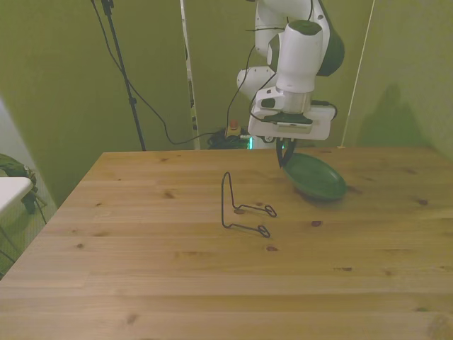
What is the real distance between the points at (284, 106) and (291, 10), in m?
0.31
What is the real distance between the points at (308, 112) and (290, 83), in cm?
9.1
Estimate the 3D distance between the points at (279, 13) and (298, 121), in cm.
33.3
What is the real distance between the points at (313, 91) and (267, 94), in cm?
10.1
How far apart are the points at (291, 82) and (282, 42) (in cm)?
8.2
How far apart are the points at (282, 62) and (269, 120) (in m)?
0.14
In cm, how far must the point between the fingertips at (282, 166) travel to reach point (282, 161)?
2.7
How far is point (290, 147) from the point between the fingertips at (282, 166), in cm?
6.8
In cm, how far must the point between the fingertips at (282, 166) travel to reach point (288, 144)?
7.7
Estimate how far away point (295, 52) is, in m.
0.55
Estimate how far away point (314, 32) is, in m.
0.53
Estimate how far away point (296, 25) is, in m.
0.54
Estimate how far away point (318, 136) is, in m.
0.67
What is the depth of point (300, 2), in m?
0.71
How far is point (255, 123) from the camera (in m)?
0.67
